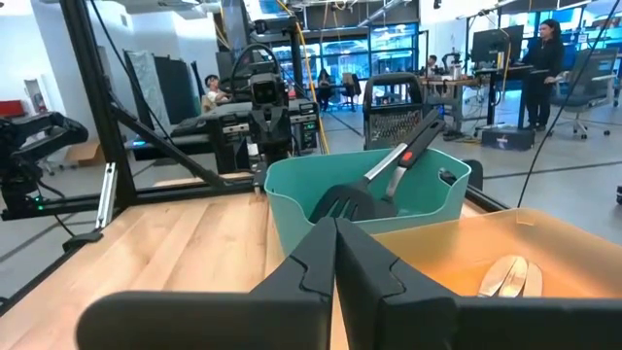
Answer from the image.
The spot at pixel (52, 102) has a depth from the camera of 372.5 centimetres.
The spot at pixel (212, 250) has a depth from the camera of 51.2 centimetres.
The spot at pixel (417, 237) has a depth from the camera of 39.0 centimetres.
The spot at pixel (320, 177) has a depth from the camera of 54.7 centimetres.
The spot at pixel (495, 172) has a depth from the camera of 317.8 centimetres.
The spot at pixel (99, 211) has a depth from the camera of 65.3 centimetres.
